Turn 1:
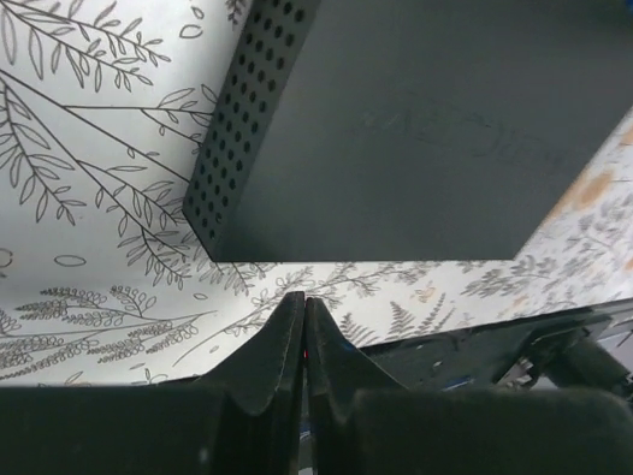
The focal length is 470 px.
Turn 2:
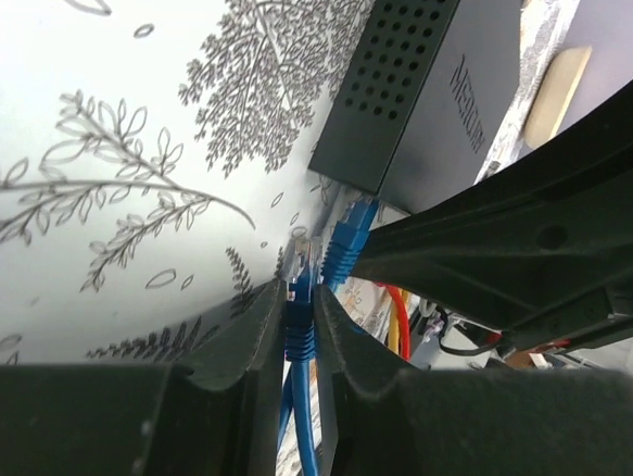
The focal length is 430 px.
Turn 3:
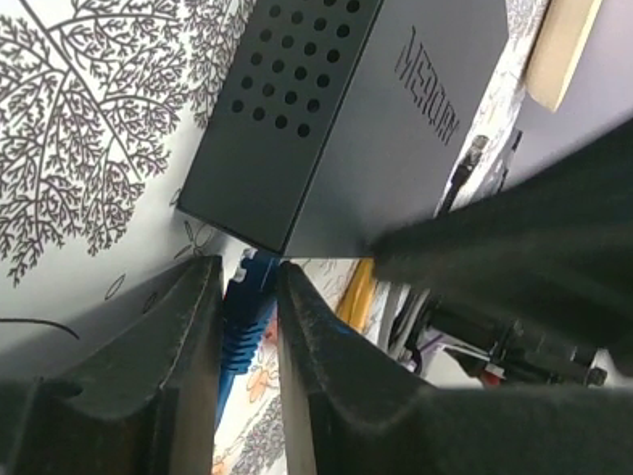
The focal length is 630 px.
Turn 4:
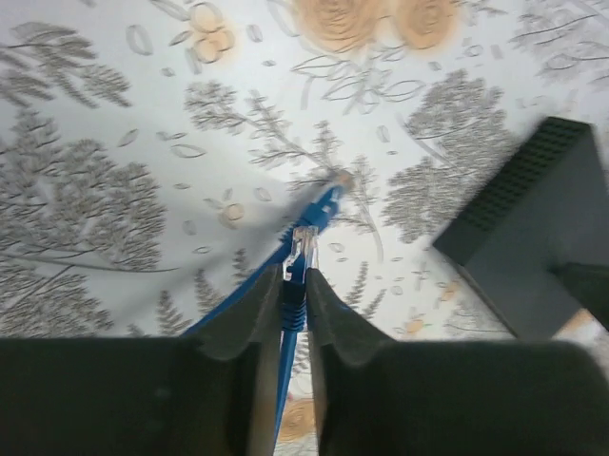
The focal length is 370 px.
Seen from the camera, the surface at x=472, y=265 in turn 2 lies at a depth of 17 cm.
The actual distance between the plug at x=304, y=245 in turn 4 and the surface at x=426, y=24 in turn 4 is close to 11 cm.
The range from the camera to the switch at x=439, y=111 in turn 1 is 13 cm.
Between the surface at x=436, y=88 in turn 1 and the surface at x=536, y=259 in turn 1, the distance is 23 cm.
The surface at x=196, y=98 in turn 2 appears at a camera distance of 9 cm.
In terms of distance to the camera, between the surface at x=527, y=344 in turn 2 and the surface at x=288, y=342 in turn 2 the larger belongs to the surface at x=527, y=344 in turn 2.
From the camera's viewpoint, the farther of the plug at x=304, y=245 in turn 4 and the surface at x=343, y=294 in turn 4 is the surface at x=343, y=294 in turn 4.
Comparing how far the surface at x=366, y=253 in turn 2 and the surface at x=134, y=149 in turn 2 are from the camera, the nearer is the surface at x=134, y=149 in turn 2.
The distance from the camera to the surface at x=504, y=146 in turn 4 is 21 cm.
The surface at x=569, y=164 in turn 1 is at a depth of 19 cm.
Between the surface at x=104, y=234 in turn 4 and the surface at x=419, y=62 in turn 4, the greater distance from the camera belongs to the surface at x=419, y=62 in turn 4.
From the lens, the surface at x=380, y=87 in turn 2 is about 13 cm away.
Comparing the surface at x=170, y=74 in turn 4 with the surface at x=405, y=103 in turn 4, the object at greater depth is the surface at x=405, y=103 in turn 4.
